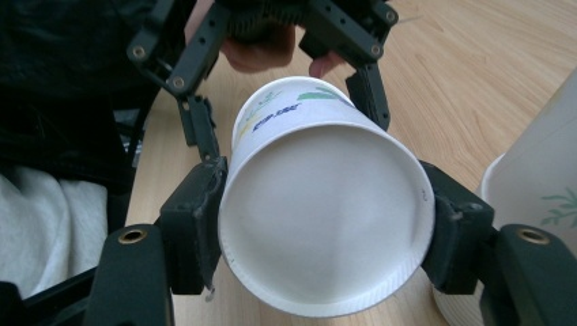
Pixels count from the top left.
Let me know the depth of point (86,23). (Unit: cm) Approx. 23.8 centimetres.
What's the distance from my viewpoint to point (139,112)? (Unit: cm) Approx. 39.8 centimetres.
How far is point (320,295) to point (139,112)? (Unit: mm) Approx. 394 millimetres.
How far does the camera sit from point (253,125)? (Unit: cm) Approx. 8.9 centimetres.
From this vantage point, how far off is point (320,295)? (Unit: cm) Approx. 8.2 centimetres.
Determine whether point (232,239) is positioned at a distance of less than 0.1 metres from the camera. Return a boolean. True
